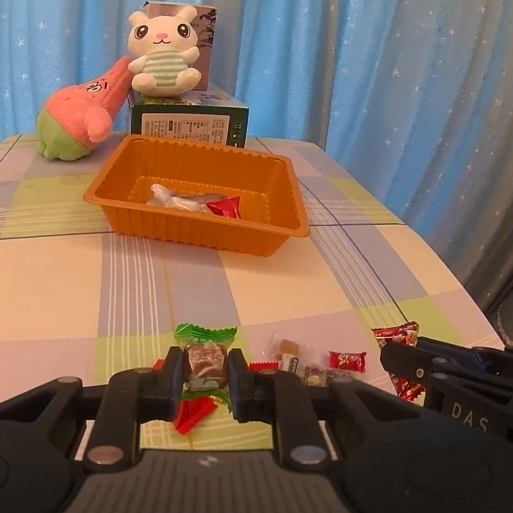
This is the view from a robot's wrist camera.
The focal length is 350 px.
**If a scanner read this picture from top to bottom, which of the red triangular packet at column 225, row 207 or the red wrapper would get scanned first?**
the red triangular packet

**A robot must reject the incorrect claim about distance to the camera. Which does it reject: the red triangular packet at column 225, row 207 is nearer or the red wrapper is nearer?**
the red triangular packet is nearer

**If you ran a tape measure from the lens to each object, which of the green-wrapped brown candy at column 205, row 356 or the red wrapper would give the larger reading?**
the red wrapper

